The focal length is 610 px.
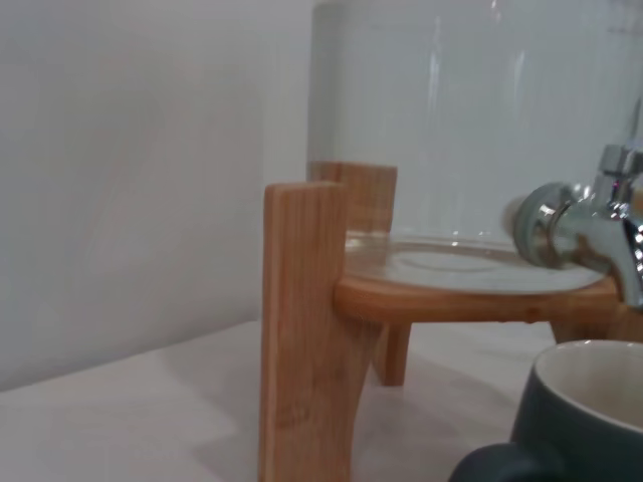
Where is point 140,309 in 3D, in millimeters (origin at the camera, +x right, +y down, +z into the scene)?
(-123, 47, 433)

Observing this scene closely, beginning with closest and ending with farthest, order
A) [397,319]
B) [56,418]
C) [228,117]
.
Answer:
[397,319], [56,418], [228,117]

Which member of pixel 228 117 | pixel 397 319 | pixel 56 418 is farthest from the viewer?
pixel 228 117

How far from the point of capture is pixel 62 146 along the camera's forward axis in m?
0.37

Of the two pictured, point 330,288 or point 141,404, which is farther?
point 141,404

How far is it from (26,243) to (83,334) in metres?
0.07

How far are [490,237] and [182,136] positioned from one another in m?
0.25

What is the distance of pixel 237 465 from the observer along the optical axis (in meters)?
0.30

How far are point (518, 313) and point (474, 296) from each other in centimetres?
2.0

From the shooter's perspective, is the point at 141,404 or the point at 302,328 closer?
the point at 302,328

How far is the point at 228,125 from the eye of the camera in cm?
45.6

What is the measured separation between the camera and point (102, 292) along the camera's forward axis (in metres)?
0.41

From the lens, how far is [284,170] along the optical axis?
0.51 m

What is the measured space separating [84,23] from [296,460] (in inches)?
10.82

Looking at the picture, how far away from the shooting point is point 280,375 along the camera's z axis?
251 millimetres

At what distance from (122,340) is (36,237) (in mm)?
97

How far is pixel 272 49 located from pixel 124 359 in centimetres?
25.3

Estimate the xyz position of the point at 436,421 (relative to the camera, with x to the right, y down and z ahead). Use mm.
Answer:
(70, 103, 355)

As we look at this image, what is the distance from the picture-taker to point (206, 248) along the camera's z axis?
1.524ft

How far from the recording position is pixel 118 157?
398 millimetres

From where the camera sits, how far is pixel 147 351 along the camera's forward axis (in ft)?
1.42

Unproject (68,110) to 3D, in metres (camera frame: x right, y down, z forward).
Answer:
(-0.147, -0.079, 0.368)

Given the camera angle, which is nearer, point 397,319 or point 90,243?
point 397,319
